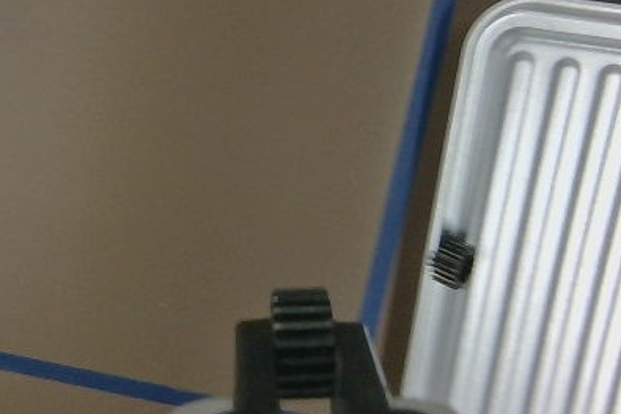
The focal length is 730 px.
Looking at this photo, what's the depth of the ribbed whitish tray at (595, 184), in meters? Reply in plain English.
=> From where the picture was taken, the ribbed whitish tray at (595, 184) is about 0.329 m away.
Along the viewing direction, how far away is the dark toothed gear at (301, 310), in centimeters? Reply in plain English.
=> The camera sees the dark toothed gear at (301, 310) at a depth of 14.6 cm.
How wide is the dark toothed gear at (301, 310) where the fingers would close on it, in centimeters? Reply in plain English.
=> The width across the dark toothed gear at (301, 310) works out to 1.2 cm.
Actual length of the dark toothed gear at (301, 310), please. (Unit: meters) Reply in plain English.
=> Taking its longest dimension, the dark toothed gear at (301, 310) measures about 0.021 m.
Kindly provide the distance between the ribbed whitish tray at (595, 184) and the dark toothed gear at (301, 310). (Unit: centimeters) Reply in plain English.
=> The segment joining the ribbed whitish tray at (595, 184) and the dark toothed gear at (301, 310) has a length of 23.4 cm.
